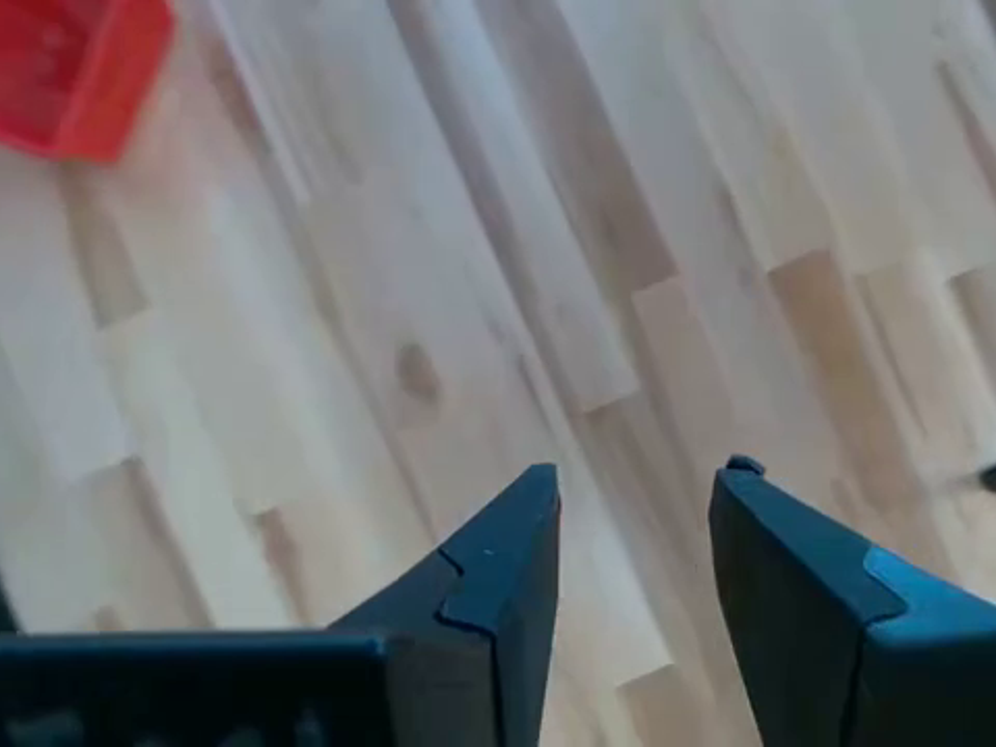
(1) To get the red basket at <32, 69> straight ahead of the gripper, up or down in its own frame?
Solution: up
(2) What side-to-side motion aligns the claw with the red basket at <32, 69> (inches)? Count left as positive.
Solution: 12.0
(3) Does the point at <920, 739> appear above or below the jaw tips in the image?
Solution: below
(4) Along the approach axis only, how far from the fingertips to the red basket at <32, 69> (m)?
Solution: 0.297
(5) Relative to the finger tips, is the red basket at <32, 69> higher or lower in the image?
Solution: higher
